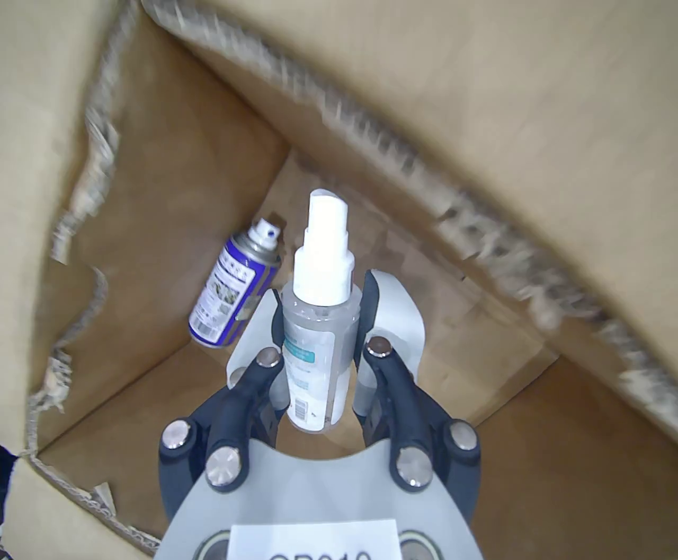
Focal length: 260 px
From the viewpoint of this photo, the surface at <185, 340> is 10 inches away.
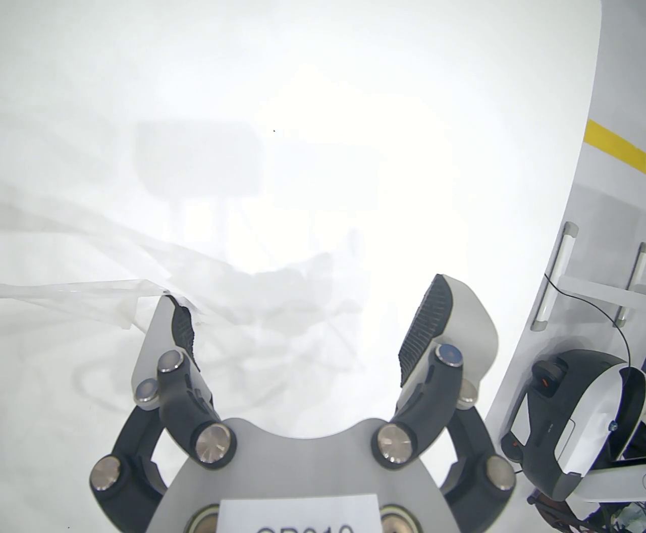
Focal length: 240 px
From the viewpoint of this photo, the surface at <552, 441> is 33 inches away.
